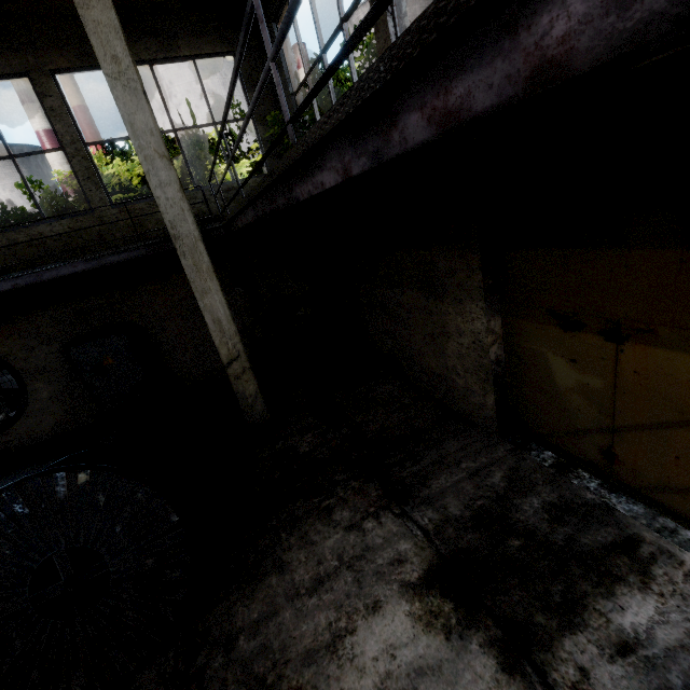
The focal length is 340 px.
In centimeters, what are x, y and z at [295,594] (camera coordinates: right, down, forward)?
(-54, 275, 380)

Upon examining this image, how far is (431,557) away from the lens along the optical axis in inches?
150

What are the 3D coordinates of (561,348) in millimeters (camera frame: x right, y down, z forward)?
(2563, 45, 4090)

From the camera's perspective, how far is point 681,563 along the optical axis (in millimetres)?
3188

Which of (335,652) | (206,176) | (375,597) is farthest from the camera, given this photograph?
(206,176)

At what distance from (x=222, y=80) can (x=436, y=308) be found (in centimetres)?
7934

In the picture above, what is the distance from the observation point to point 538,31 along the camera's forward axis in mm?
681

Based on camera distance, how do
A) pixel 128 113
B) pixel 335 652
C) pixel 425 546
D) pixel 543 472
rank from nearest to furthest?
pixel 335 652
pixel 425 546
pixel 543 472
pixel 128 113

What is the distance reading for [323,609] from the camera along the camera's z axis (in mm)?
3582

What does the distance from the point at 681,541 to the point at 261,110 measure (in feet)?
34.7

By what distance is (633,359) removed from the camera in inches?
133

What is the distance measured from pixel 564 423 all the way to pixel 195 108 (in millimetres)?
79230

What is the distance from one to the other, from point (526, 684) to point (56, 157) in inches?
3506

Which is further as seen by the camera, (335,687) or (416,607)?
(416,607)

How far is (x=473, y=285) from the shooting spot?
4.58m

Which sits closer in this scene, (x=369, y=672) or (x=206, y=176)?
(x=369, y=672)

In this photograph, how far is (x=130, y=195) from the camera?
12.1 m

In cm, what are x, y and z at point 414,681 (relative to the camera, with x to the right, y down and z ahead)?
(58, 281, 288)

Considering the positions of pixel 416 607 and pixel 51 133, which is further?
pixel 51 133

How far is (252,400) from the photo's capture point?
6.97 meters

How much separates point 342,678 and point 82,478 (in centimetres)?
294

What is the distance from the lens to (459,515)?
4.20m

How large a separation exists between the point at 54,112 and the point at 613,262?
395 inches
